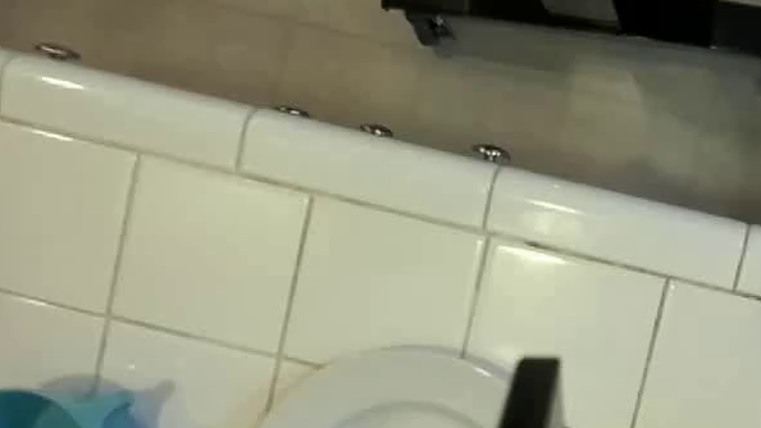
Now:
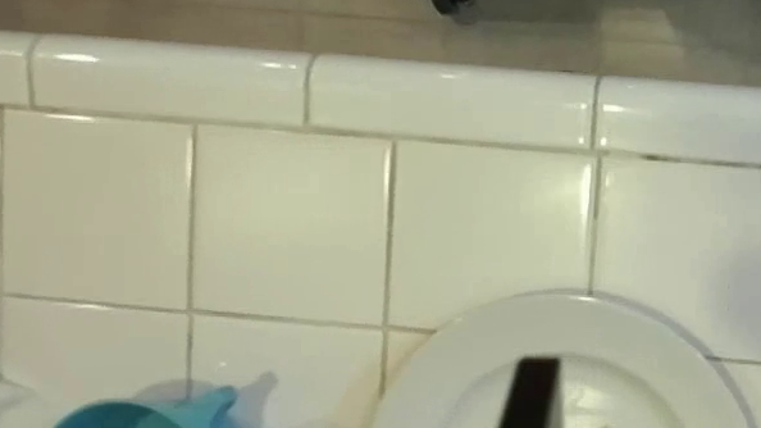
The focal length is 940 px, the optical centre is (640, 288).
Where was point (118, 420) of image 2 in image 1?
[26, 405]
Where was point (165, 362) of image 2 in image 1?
[78, 357]
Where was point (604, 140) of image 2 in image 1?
[494, 224]
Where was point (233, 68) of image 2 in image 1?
[181, 111]
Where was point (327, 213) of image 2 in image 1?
[243, 249]
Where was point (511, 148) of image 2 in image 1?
[413, 217]
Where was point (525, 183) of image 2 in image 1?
[421, 250]
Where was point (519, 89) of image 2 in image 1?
[427, 168]
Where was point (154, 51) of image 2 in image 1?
[113, 85]
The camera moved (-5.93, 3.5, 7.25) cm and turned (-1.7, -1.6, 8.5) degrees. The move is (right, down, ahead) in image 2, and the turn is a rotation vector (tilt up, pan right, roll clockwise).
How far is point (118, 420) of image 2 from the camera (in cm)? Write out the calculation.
In image 1: (26, 405)
Lens distortion: small
With the camera's turn undone = (26, 405) rotated by (1.7, 1.6, -8.5) degrees = (87, 461)
Parallax in y = 461 − 420 = 41 px
Pixels from centre = 461 − 288 = 173 px
Depth = (focal length × move down − pixels from centre × move ahead) ÷ parallax = (940 × 3.5 − 173 × 7.25) ÷ 41 = (3290 − 1254.25) ÷ 41 = 2035.75 ÷ 41 = 49.7 cm
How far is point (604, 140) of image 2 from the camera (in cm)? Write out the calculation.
In image 1: (494, 224)
Lens distortion: small
With the camera's turn undone = (494, 224) rotated by (1.7, 1.6, -8.5) degrees = (511, 217)
Parallax in x = 511 − 604 = -93 px
Pixels from centre = 511 − 640 = -129 px
Depth = (focal length × move right − pixels from centre × move ahead) ÷ parallax = (940 × (-5.93) − (-129) × 7.25) ÷ (-93) = (-5574.2 − (-935.25)) ÷ (-93) = -4638.95 ÷ (-93) = 49.9 cm
